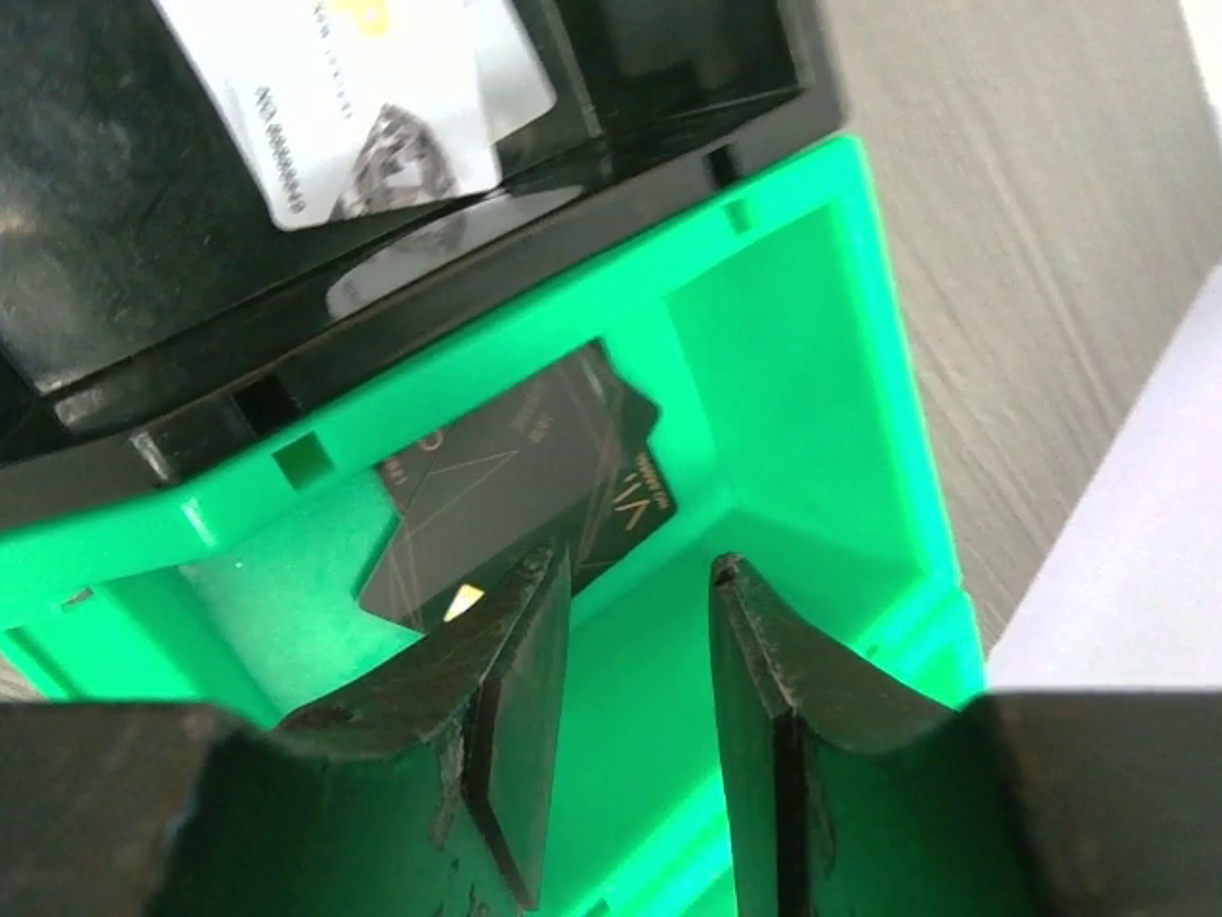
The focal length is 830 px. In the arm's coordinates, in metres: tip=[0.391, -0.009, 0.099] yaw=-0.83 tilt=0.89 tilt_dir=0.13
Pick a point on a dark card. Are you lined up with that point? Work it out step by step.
Dark card: at (535, 472)
Where the gripper would land if it went straight down: (460, 493)
Error right in the image ≈ 0.022 m
Error up in the image ≈ 0.003 m
Image right, in the arm's axes = (cos(yaw), sin(yaw)) = (cos(-0.83), sin(-0.83)) = (0.675, -0.738)
Image up, in the arm's axes = (-sin(yaw), cos(yaw)) = (0.738, 0.675)
Move = error right × image right + error up × image up = 0.022 × (0.675, -0.738) + 0.003 × (0.738, 0.675) = (0.017, -0.014) m
Target = tip + move = (0.391, -0.009) + (0.017, -0.014) = (0.408, -0.023) m
Distance to move = √(0.017² + (-0.014)²) = 0.022 m
Lined up (within 0.02 m)? 0.022 ≥ 0.02, so no
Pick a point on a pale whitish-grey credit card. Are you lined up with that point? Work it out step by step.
Pale whitish-grey credit card: at (373, 90)
Where the gripper would land if it went straight down: (460, 493)
Error right in the image ≈ -0.018 m
Error up in the image ≈ 0.094 m
Image right, in the arm's axes = (cos(yaw), sin(yaw)) = (cos(-0.83), sin(-0.83)) = (0.675, -0.738)
Image up, in the arm's axes = (-sin(yaw), cos(yaw)) = (0.738, 0.675)
Move = error right × image right + error up × image up = -0.018 × (0.675, -0.738) + 0.094 × (0.738, 0.675) = (0.057, 0.077) m
Target = tip + move = (0.391, -0.009) + (0.057, 0.077) = (0.448, 0.068) m
Distance to move = √(0.057² + 0.077²) = 0.096 m
Lined up (within 0.02 m)? 0.096 ≥ 0.02, so no
